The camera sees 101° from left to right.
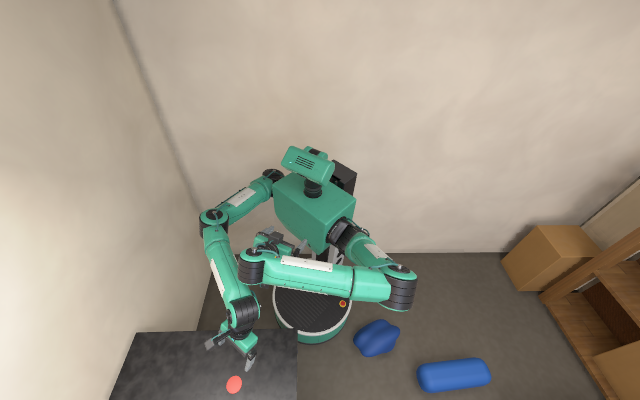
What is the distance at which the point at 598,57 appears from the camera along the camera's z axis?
4.296 feet

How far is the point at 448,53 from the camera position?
126.5 centimetres

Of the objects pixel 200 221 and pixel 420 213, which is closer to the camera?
pixel 200 221

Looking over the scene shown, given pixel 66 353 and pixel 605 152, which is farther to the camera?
pixel 605 152

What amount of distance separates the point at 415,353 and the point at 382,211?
1052 mm

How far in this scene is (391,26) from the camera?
3.854 ft

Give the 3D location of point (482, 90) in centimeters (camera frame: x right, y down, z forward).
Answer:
(86.0, -58.0, 140.4)

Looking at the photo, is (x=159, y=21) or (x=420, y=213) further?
(x=420, y=213)

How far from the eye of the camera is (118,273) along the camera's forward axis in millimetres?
1113

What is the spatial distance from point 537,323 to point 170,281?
107.22 inches

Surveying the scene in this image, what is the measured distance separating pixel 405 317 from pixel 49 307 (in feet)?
6.78

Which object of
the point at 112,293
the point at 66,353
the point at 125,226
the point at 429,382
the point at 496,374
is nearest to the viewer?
the point at 66,353

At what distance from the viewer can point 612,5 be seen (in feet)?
3.79

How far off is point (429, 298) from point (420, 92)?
1.66 metres

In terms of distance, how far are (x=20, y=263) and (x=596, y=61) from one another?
2.44 meters

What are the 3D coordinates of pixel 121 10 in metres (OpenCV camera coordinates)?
(-0.816, -0.779, 1.091)

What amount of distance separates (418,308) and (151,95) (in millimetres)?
2318

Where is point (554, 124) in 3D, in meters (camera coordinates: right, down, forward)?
(1.391, -0.448, 1.574)

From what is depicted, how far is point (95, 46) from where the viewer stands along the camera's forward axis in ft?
3.22

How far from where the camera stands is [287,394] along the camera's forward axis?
3.616 ft

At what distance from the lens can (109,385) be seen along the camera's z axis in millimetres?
1065

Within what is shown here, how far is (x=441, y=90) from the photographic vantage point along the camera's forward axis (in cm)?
139.4

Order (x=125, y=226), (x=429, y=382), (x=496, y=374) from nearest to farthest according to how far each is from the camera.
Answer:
(x=125, y=226), (x=429, y=382), (x=496, y=374)
